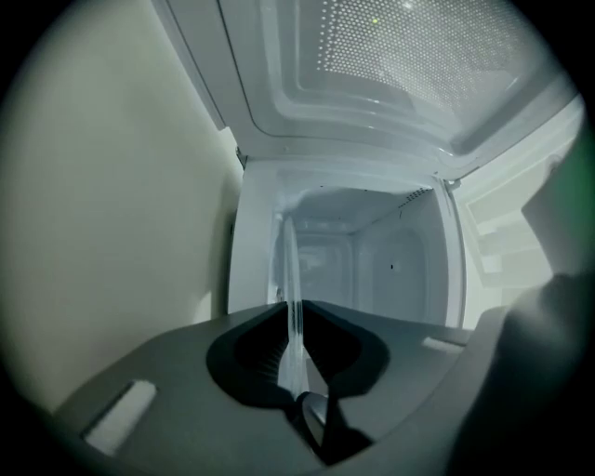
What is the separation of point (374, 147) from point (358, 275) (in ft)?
0.950

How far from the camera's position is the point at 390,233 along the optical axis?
203 mm

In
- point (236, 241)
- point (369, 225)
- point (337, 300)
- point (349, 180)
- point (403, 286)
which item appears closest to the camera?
point (236, 241)

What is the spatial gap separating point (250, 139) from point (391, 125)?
0.330ft

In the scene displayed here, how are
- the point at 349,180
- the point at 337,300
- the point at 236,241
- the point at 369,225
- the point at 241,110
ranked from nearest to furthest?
the point at 241,110
the point at 236,241
the point at 349,180
the point at 369,225
the point at 337,300

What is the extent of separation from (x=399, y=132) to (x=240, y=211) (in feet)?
0.433

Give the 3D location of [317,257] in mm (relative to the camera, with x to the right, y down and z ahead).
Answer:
(53, 54, 341)

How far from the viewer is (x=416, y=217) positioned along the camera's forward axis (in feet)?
0.472

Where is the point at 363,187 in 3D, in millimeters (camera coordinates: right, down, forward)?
(68, -50, 131)

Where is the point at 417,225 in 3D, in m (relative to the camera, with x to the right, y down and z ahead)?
(0.151, -0.013, 0.142)

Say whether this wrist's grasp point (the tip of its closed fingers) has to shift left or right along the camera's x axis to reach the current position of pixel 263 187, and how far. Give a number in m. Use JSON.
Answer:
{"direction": "left", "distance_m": 0.034}

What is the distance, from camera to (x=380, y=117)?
0.220 ft

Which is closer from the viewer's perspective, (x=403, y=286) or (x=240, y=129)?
(x=240, y=129)

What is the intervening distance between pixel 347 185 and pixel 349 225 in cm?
18.1

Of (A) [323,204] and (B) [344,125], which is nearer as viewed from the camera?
(B) [344,125]

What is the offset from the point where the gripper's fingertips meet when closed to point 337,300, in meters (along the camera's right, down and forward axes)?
(0.094, 0.107, 0.212)

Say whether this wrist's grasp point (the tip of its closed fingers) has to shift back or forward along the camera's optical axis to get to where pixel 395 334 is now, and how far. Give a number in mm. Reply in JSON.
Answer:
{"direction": "back", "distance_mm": 63}

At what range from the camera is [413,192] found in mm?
129

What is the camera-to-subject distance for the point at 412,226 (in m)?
0.153

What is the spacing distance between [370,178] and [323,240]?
0.234 meters

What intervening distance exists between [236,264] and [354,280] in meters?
0.307

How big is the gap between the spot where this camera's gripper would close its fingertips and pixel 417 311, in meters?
0.157

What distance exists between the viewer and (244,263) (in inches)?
3.85

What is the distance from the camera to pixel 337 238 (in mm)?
340

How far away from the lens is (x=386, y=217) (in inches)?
8.18

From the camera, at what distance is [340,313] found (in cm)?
7.3

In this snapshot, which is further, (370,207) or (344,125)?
(370,207)
